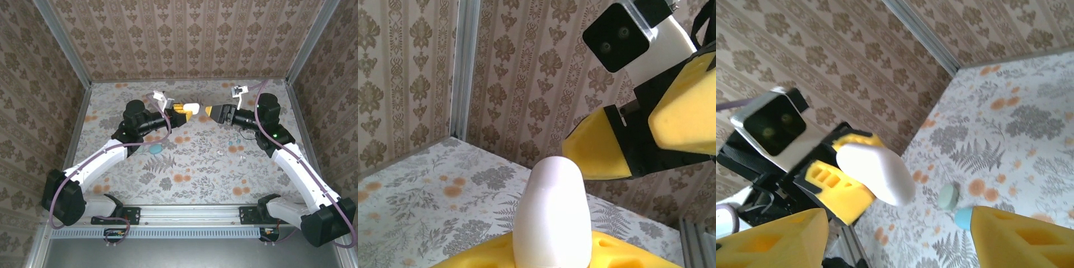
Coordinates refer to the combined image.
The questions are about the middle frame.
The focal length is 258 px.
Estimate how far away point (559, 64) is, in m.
0.678
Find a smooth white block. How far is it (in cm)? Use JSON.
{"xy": [552, 229], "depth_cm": 6.1}
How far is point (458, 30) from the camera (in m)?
0.710
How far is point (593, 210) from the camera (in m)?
0.648
